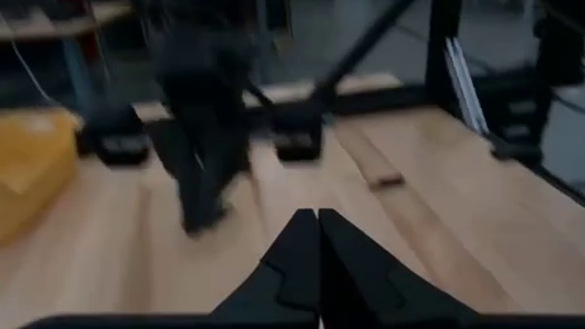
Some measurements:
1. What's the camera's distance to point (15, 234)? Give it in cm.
44.6 centimetres
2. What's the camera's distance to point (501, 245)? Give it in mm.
398 millimetres
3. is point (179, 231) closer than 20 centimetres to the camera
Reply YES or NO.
NO
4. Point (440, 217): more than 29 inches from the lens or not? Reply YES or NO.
NO
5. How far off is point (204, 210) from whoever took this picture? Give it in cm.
29.2 centimetres
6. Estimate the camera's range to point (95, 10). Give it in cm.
247.4 centimetres
